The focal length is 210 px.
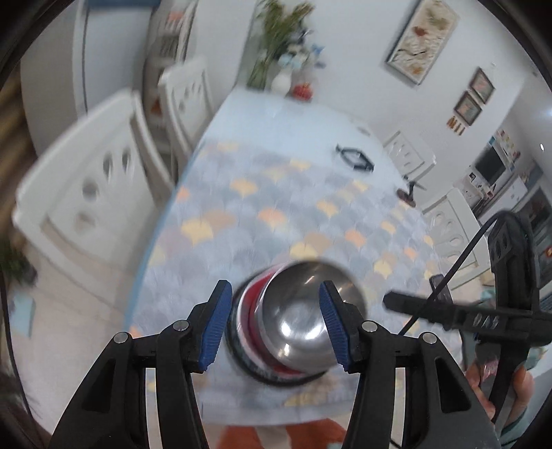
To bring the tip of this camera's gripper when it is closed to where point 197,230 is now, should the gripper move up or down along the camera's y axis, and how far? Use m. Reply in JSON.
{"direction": "up", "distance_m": 0.034}

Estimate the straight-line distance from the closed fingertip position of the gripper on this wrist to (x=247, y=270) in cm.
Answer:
20.2

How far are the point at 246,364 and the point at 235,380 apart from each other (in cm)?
3.2

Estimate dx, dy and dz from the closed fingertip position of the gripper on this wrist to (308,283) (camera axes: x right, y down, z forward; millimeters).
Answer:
(36, 19, 77)

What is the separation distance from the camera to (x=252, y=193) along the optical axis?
426mm

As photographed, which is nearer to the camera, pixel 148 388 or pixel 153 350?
pixel 153 350

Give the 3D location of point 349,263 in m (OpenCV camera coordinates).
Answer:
(0.149, 0.065, 0.396)

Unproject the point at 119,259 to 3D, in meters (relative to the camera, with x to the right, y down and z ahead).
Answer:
(-0.316, 0.058, 0.346)

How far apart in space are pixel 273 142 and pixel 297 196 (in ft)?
0.772

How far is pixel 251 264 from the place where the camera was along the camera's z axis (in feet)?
1.095

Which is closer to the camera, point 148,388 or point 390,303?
point 390,303

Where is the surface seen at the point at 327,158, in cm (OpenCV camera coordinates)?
(17.0, -22.9, 63.2)

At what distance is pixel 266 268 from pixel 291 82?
3.045ft

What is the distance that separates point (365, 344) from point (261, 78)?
3.550 ft

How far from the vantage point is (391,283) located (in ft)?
1.312

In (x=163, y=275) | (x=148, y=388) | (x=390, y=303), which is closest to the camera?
(x=390, y=303)

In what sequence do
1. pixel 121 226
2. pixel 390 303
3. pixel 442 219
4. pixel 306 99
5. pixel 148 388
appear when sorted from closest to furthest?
pixel 390 303 → pixel 148 388 → pixel 121 226 → pixel 442 219 → pixel 306 99

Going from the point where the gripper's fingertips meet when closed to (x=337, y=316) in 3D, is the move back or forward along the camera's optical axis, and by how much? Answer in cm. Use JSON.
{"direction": "back", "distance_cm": 4.4}

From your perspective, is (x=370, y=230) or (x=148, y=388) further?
(x=370, y=230)

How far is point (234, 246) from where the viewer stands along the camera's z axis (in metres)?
0.343

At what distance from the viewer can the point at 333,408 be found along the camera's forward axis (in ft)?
0.762

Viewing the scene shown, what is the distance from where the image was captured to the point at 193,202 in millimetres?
367

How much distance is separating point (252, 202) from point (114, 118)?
1.090 feet

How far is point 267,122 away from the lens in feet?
2.194

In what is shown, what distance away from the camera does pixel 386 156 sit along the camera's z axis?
2.789 feet

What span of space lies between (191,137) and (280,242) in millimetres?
518

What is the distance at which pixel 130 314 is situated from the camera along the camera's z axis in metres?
0.225
